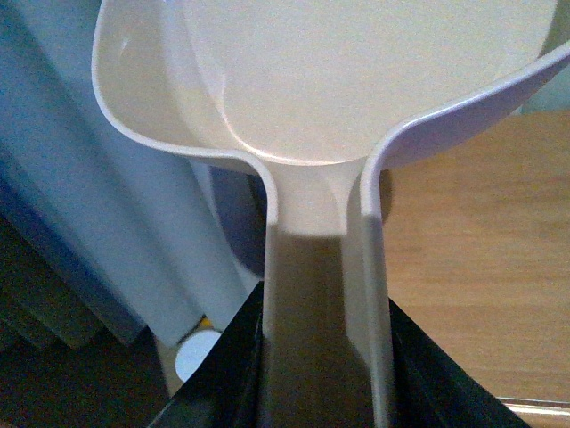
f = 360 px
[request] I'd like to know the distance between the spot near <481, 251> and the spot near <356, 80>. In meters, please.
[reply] 0.252
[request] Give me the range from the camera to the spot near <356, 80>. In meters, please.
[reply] 0.174
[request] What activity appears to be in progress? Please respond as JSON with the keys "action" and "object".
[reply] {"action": "holding", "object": "pale scoop-shaped item with a handle"}
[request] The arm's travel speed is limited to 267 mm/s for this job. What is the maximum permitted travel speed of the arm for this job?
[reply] 267 mm/s
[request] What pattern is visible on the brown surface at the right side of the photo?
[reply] The brown surface shows a wood-grain pattern.
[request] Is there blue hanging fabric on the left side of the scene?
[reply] Yes, blue fabric hangs on the left side of the scene.
